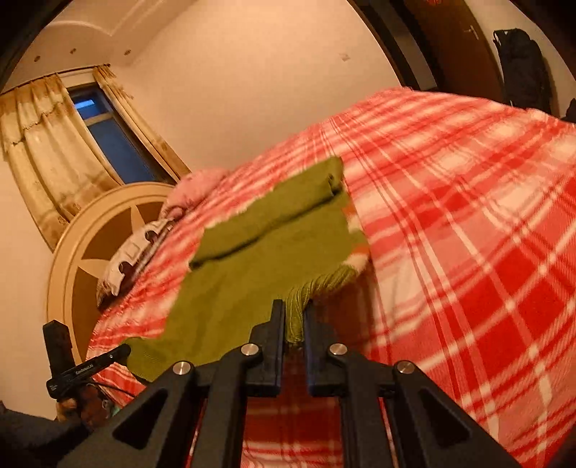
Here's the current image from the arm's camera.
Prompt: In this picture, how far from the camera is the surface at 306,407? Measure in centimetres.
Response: 14.5 centimetres

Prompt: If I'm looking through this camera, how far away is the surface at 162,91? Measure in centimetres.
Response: 165.8 centimetres

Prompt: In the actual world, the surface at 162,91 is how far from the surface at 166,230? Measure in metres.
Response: 1.800 metres

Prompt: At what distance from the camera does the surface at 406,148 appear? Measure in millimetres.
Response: 374 millimetres

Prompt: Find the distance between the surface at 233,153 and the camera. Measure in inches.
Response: 83.1 inches

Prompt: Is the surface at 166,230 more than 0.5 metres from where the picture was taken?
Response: yes

